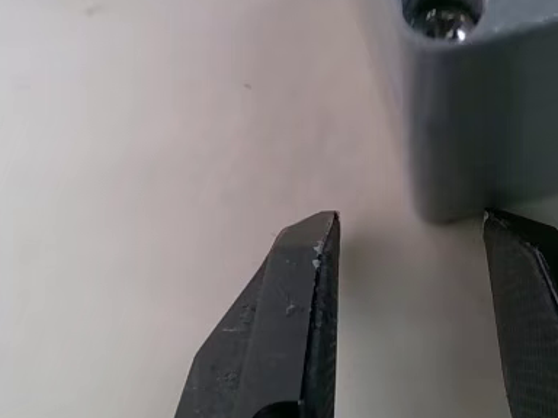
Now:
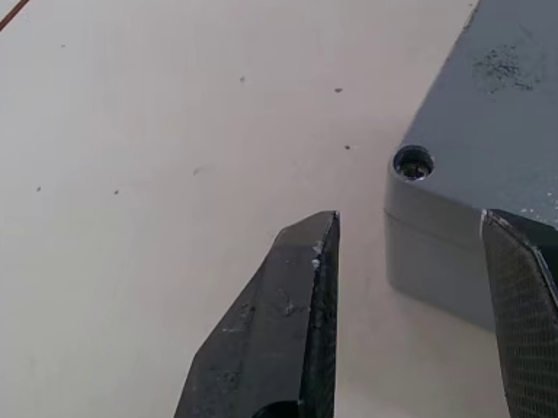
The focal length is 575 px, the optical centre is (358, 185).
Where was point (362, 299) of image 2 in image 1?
[318, 127]
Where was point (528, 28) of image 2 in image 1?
out of view
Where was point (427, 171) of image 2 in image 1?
moved
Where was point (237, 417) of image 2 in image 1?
on the gripper
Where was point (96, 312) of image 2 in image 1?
out of view
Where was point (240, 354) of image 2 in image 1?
on the gripper
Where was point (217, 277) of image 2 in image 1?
[132, 122]
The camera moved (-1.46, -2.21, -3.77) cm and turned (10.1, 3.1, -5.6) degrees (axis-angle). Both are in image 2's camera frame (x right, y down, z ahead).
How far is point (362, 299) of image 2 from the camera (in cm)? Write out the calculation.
In image 1: (318, 127)
Lens distortion: small
With the camera's turn undone = (318, 127) rotated by (-10.1, -3.1, 5.6) degrees = (288, 223)
Parallax in y = 223 - 299 = -76 px
Pixels from centre = 223 - 185 = 38 px
Depth = (focal length * move down - pixels from centre * move ahead) / parallax = (575 * (-2.21) - 38 * (-3.77)) / (-76) = (-1270.75 - (-143.26)) / (-76) = -1127.49 / (-76) = 14.8 cm
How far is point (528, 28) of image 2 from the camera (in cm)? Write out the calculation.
In image 1: out of view, so can't triangulate
Depth ≈ 12.2 cm
